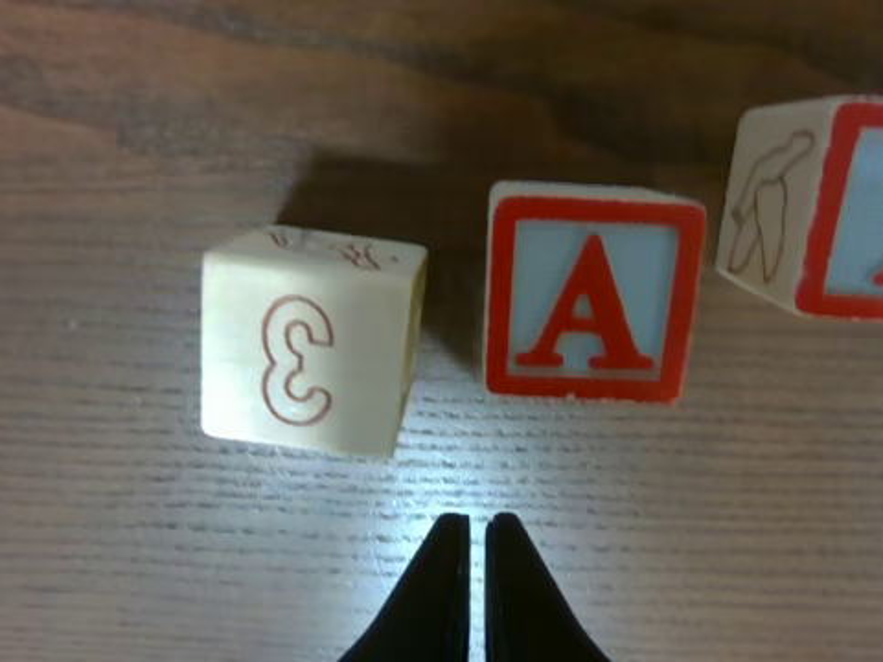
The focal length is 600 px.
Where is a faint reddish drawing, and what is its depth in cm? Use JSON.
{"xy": [766, 186], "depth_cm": 9.4}
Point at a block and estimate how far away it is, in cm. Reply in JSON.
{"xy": [593, 245], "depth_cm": 8.3}
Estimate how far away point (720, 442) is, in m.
0.125
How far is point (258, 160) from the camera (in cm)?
10.9
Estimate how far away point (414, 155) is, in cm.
10.9
